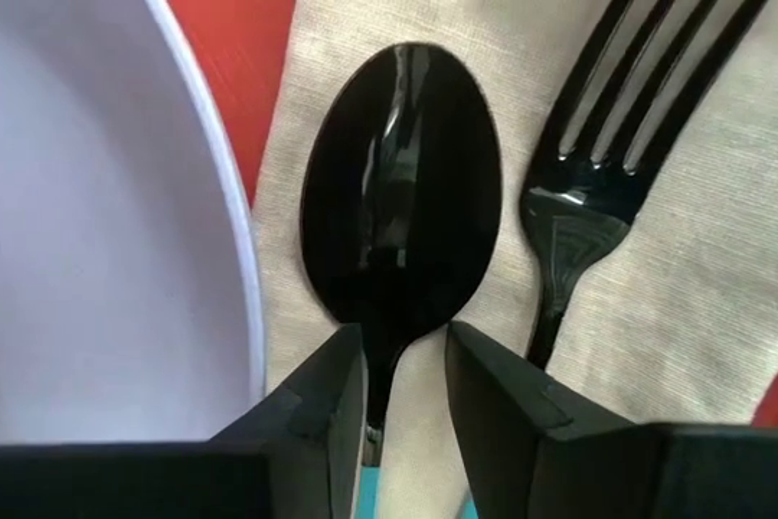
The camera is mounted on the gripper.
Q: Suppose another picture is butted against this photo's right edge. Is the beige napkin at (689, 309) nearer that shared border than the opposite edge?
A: yes
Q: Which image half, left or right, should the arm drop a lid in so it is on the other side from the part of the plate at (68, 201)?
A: right
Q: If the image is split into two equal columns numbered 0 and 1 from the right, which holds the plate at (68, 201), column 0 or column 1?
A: column 1
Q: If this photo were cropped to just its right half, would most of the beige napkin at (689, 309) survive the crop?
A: yes
